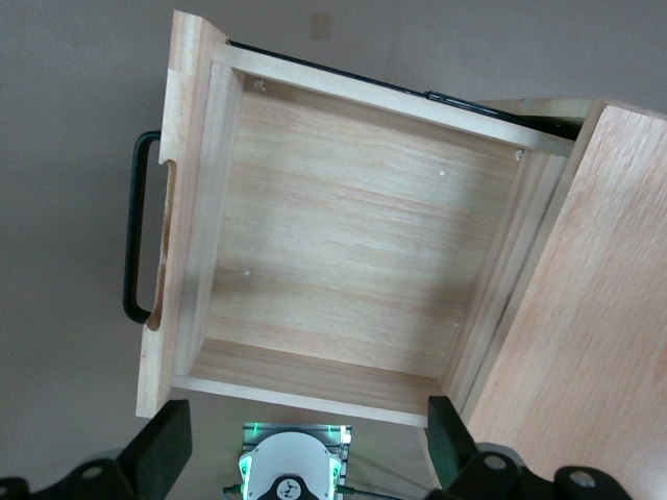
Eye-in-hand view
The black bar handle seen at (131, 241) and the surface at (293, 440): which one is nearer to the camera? The black bar handle seen at (131, 241).
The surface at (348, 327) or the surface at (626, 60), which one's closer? The surface at (348, 327).
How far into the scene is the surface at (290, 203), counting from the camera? About 381 millimeters.
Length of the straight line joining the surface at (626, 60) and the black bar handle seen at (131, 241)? About 664 millimeters.
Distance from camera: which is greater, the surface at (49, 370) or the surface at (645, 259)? The surface at (49, 370).
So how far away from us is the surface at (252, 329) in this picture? About 426 millimeters.
